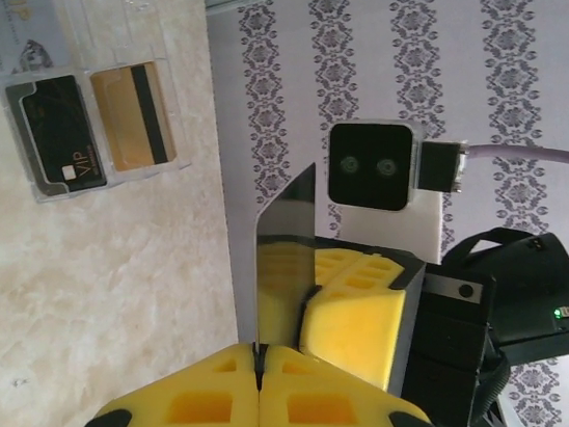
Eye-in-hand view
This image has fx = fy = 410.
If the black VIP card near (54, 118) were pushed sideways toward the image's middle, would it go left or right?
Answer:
Right
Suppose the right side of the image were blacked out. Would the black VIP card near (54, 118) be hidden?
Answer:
No
